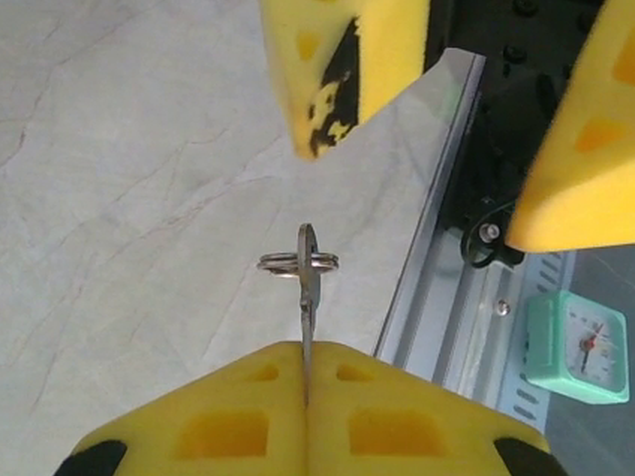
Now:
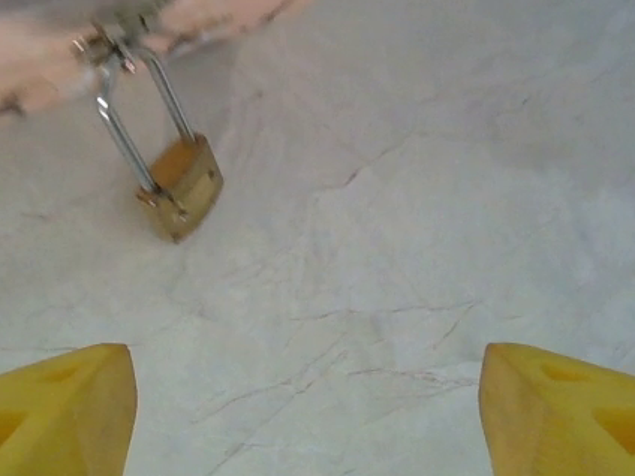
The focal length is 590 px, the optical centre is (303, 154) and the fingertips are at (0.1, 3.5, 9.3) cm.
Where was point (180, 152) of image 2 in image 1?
out of view
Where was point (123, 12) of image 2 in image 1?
out of view
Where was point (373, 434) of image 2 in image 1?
[150, 282]
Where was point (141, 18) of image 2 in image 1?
out of view
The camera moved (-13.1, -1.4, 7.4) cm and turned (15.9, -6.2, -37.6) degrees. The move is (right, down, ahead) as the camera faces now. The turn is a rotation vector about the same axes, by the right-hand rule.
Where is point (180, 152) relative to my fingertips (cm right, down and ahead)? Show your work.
Same point in image 1: out of view, so can't triangulate
Depth by eye ~ 19.1 cm
Right of the camera = (x - centre x) * depth / focal length = (180 - 303) * 19.1 / 590 = -4.0 cm
Down from the camera = (y - centre y) * depth / focal length = (152 - 154) * 19.1 / 590 = -0.1 cm
Offset = (right, down, depth) - fingertips = (-4.0, -0.1, 19.1) - (0.1, 3.5, 9.3) = (-4.1, -3.6, 9.8) cm
If I closed now, would that point be between the fingertips? no
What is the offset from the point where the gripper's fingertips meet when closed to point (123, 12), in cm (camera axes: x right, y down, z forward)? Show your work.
Same point in image 1: out of view, so can't triangulate
Depth by eye ~ 13.6 cm
Right of the camera = (x - centre x) * depth / focal length = (123 - 303) * 13.6 / 590 = -4.1 cm
Down from the camera = (y - centre y) * depth / focal length = (12 - 154) * 13.6 / 590 = -3.3 cm
Offset = (right, down, depth) - fingertips = (-4.1, -3.3, 13.6) - (0.1, 3.5, 9.3) = (-4.2, -6.8, 4.3) cm
If I closed now, would that point be between the fingertips? no
